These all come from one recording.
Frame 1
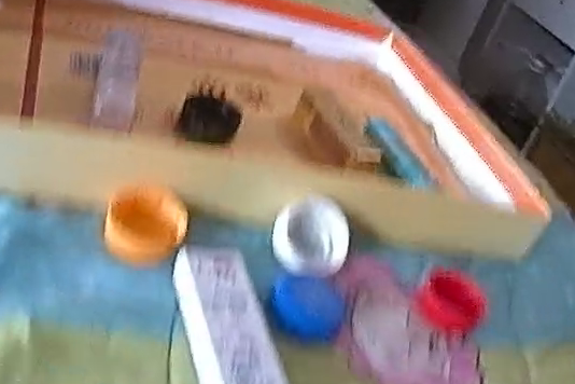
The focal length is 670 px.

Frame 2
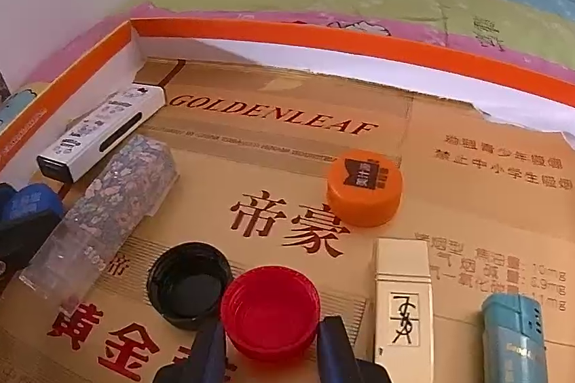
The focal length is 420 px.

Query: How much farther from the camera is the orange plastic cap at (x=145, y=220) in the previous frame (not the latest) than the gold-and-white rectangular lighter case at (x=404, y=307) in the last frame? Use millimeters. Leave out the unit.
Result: 138
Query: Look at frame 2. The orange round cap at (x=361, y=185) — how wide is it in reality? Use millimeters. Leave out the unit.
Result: 29
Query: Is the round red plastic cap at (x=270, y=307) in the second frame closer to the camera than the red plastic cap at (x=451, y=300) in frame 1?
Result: Yes
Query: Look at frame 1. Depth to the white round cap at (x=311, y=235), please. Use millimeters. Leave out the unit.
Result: 278
